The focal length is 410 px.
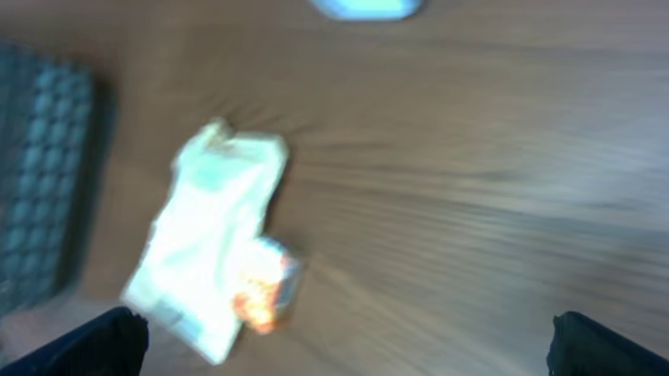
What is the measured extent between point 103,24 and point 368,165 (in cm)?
56.4

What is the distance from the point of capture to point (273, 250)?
37.9cm

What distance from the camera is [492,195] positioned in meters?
0.29

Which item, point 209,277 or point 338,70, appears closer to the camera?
point 338,70

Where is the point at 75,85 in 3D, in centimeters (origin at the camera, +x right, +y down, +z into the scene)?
(-34.6, -13.8, 56.2)

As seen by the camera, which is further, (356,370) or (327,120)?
(327,120)

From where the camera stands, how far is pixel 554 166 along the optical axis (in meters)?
0.27

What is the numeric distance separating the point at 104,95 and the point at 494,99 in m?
0.56

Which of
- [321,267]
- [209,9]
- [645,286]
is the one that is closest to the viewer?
[645,286]

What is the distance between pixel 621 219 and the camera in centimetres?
24.3

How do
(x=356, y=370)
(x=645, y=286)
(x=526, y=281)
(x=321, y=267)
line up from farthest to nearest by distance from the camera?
(x=321, y=267), (x=356, y=370), (x=526, y=281), (x=645, y=286)

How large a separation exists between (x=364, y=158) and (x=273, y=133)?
4.56 inches

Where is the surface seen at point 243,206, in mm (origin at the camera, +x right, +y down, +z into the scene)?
(-89, 19, 410)

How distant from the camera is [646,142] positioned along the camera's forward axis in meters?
0.24

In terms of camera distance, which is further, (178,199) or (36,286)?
(36,286)

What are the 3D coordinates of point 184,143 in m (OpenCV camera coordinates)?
(-0.184, -0.055, 0.513)

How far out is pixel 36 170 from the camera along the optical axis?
21.48 inches

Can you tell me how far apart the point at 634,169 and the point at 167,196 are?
1.586 ft

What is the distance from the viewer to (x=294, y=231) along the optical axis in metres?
0.40

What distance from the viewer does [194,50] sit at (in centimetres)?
51.8

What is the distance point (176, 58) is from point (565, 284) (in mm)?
507

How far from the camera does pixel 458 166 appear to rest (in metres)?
0.31

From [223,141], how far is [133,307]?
27.1cm
